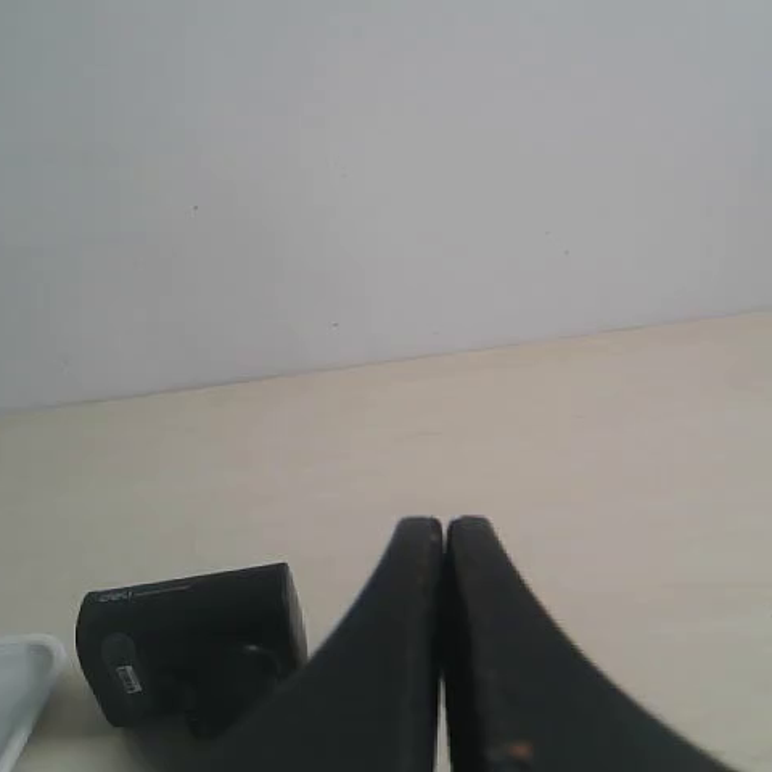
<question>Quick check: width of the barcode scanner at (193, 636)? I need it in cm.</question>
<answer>~9.6 cm.</answer>
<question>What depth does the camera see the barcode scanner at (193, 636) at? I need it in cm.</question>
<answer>~35.9 cm.</answer>
